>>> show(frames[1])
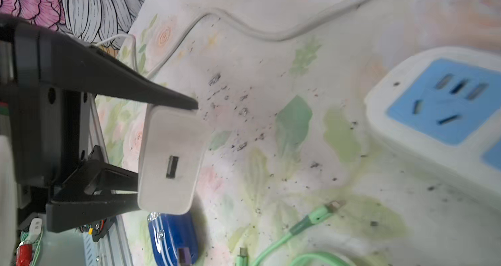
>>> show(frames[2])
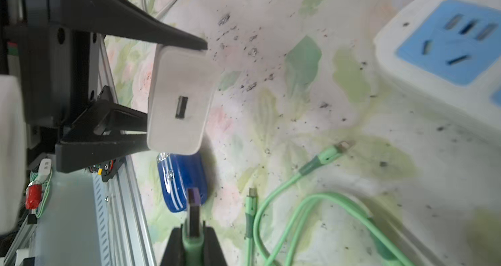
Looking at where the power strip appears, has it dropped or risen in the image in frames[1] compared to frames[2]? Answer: Dropped
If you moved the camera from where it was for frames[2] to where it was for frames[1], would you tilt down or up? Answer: Up
